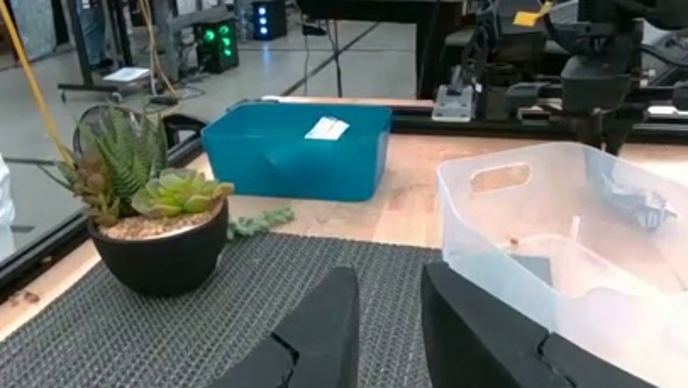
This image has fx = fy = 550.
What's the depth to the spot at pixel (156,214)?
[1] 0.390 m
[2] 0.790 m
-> [1]
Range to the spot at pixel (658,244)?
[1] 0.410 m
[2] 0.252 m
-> [1]
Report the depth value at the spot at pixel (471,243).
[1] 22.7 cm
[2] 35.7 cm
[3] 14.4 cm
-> [2]
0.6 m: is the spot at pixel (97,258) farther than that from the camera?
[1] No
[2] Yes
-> [1]
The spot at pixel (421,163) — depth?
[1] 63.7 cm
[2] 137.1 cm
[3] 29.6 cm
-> [1]
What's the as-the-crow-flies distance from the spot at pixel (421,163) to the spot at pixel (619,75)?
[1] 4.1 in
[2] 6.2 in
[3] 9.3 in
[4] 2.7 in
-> [3]
